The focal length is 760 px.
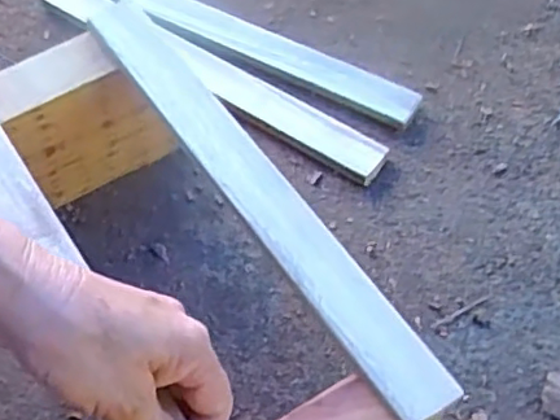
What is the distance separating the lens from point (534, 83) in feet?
2.063

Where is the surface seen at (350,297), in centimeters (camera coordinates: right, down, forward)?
(3.7, 4.5, 38.9)

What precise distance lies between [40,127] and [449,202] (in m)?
0.292

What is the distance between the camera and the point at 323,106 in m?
0.611

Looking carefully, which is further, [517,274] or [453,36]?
[453,36]

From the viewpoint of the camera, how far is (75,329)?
292 millimetres

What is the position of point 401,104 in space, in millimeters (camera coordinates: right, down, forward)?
(95, -82, 595)

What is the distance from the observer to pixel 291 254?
402 millimetres

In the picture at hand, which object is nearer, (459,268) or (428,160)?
(459,268)

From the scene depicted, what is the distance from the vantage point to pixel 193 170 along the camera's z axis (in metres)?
0.578

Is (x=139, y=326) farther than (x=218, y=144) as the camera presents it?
No

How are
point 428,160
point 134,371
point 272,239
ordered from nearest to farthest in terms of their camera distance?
point 134,371 < point 272,239 < point 428,160

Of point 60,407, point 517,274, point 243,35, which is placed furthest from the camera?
point 243,35

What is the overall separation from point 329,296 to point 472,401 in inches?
6.02

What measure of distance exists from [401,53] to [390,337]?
33.0 cm

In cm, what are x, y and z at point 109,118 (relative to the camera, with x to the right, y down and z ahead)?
(-11.6, -6.2, 52.0)

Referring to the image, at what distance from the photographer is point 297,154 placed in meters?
0.585

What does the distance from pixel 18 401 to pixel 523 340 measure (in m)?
0.333

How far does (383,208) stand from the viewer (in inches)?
22.02

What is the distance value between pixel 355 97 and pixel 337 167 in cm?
7.0

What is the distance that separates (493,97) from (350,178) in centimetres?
14.7

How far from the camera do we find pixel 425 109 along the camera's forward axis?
610 mm

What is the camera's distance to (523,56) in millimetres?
648
